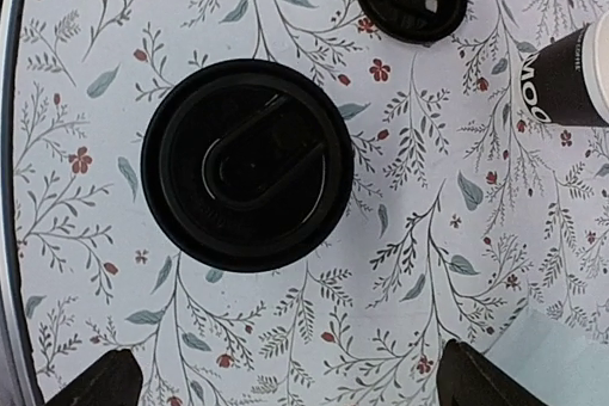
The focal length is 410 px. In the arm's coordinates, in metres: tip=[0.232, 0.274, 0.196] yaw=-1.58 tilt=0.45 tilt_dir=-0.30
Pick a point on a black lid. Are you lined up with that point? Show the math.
Black lid: at (248, 154)
Where the gripper would land: (247, 238)
Gap right in the picture ≈ -0.004 m
Gap up in the picture ≈ 0.056 m
Picture right, in the arm's axes = (cos(yaw), sin(yaw)) = (cos(-1.58), sin(-1.58)) = (-0.009, -1.000)
Picture up, in the arm's axes = (-sin(yaw), cos(yaw)) = (1.000, -0.009)
Move = gap right · picture right + gap up · picture up = -0.004 · (-0.009, -1.000) + 0.056 · (1.000, -0.009) = (0.056, 0.003) m
New position = tip + move = (0.232, 0.274) + (0.056, 0.003) = (0.288, 0.277) m
Distance to move = √(0.056² + 0.003²) = 0.056 m
Lined up (within 0.02 m)? 0.056 ≥ 0.02, so no
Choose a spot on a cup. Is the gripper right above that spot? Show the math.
Cup: at (596, 78)
Where the gripper would land: (247, 238)
Gap right in the picture ≈ 0.217 m
Gap up in the picture ≈ 0.102 m
Picture right, in the arm's axes = (cos(yaw), sin(yaw)) = (cos(-1.58), sin(-1.58)) = (-0.009, -1.000)
Picture up, in the arm's axes = (-sin(yaw), cos(yaw)) = (1.000, -0.009)
Move = gap right · picture right + gap up · picture up = 0.217 · (-0.009, -1.000) + 0.102 · (1.000, -0.009) = (0.100, -0.218) m
New position = tip + move = (0.232, 0.274) + (0.100, -0.218) = (0.332, 0.056) m
Distance to move = √(0.100² + (-0.218)²) = 0.240 m
Lined up (within 0.02 m)? 0.240 ≥ 0.02, so no
